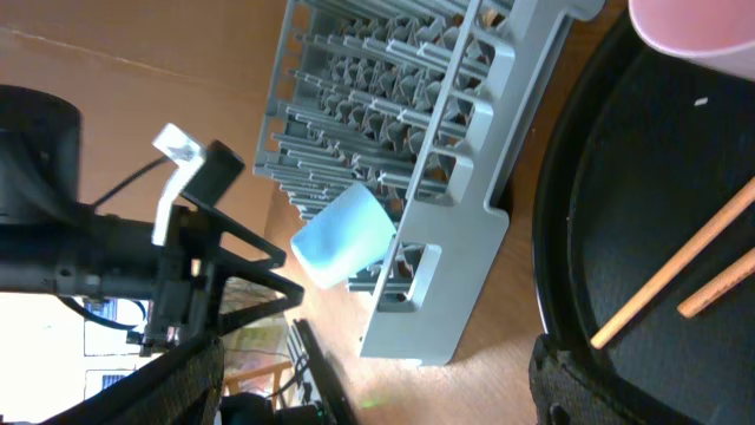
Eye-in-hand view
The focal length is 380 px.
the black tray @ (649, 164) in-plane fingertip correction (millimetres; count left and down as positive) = [-168, -1]
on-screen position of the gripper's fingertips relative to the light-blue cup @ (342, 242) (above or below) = below
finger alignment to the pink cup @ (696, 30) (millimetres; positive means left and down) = [-126, -74]
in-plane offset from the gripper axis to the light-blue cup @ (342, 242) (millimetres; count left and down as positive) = [29, 94]
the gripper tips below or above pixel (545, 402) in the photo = above
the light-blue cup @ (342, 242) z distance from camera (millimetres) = 338
